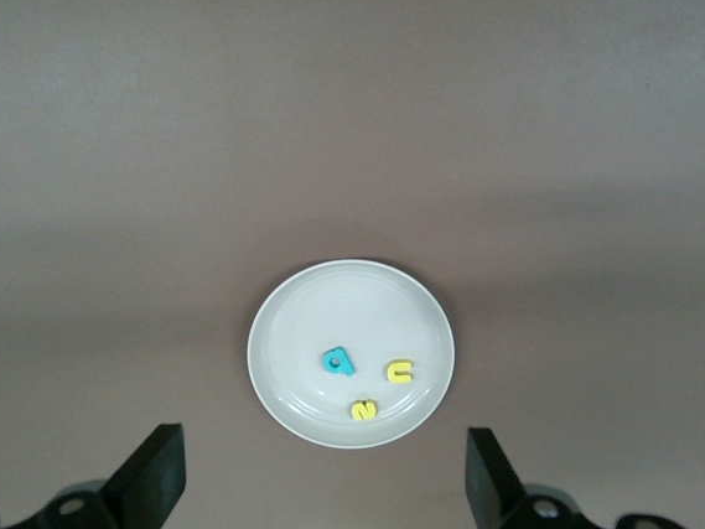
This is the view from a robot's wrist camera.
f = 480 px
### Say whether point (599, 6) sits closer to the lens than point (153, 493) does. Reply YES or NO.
NO

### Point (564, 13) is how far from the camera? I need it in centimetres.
I'd say 40.1 cm.

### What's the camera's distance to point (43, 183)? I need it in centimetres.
Roughly 44.0 cm from the viewpoint.

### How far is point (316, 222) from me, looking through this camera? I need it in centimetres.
44.8 cm from the camera.

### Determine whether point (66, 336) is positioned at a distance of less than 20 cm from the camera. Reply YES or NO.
NO

